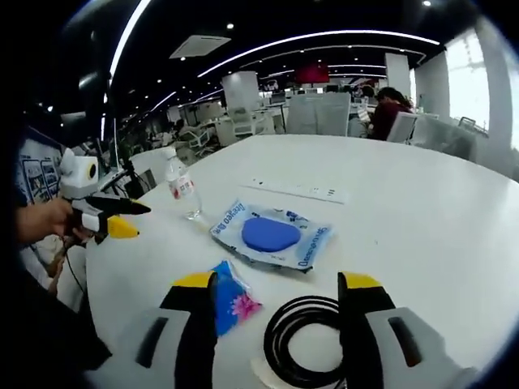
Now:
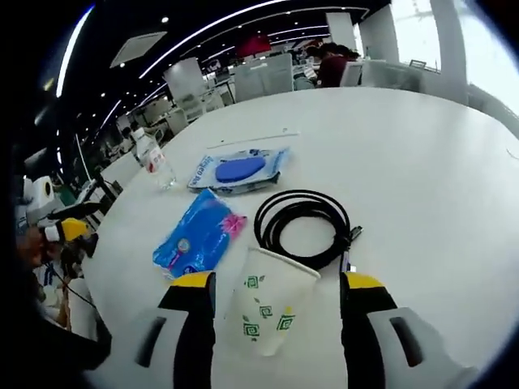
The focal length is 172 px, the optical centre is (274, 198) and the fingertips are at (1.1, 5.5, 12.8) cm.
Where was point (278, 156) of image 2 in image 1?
[316, 237]
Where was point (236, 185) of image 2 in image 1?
[260, 261]
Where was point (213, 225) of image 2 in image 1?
[224, 301]
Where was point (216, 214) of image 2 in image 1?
[229, 291]
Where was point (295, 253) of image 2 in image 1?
[302, 363]
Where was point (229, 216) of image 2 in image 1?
[244, 297]
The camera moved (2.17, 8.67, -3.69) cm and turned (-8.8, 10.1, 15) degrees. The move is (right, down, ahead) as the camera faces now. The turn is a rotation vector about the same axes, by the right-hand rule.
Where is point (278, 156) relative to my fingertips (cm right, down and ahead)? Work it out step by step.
Match in image 1: (316, 237)
Lens distortion: small
Corrected for the turn = (316, 237) rotated by (8.8, -10.1, -15) degrees = (290, 202)
Disparity in y = 202 - 156 = 46 px
Pixels from centre = 202 - 198 = 4 px
Depth = (focal length * move down - pixels from centre * move ahead) / disparity = (172 * 8.67 - 4 * (-3.69)) / 46 = (1491.24 - (-14.76)) / 46 = 1506 / 46 = 32.7 cm
Right of the camera ≈ 0.7 cm
Down from the camera ≈ -8.1 cm
From the fingertips = (right, down, depth) - fingertips = (0.7, -8.1, 32.7) - (1.1, 5.5, 12.8) = (-0.4, -13.6, 19.9) cm
Between the fingers? no
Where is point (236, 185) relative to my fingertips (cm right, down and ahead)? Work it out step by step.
Match in image 1: (260, 261)
Lens distortion: small
Corrected for the turn = (260, 261) rotated by (8.8, -10.1, -15) degrees = (244, 239)
Disparity in y = 239 - 185 = 54 px
Pixels from centre = 239 - 198 = 41 px
Depth = (focal length * move down - pixels from centre * move ahead) / disparity = (172 * 8.67 - 41 * (-3.69)) / 54 = (1491.24 - (-151.29)) / 54 = 1642.53 / 54 = 30.4 cm
Right of the camera ≈ -6.9 cm
Down from the camera ≈ -2.3 cm
From the fingertips = (right, down, depth) - fingertips = (-6.9, -2.3, 30.4) - (1.1, 5.5, 12.8) = (-8.0, -7.8, 17.6) cm
Between the fingers? no
